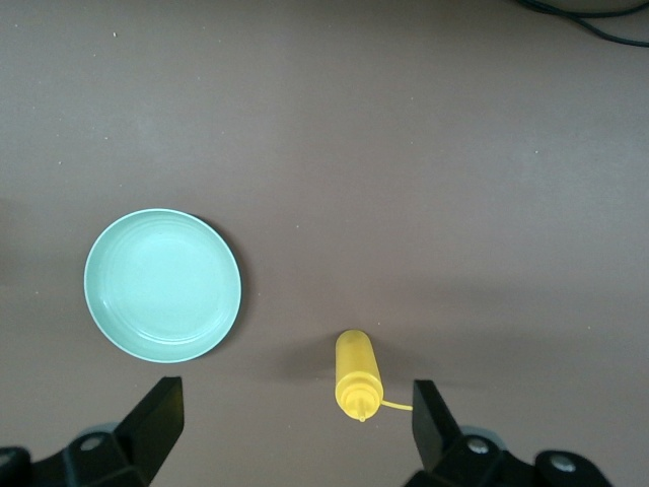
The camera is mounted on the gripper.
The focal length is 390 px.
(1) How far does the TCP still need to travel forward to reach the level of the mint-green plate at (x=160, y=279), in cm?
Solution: Approx. 34.5 cm.
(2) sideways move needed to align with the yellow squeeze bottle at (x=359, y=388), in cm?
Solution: That's 4.4 cm to the right.
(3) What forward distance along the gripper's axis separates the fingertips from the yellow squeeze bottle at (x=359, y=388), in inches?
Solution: 7.9 in along the approach axis.
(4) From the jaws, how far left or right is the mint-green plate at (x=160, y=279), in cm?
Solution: Around 20.2 cm to the left.
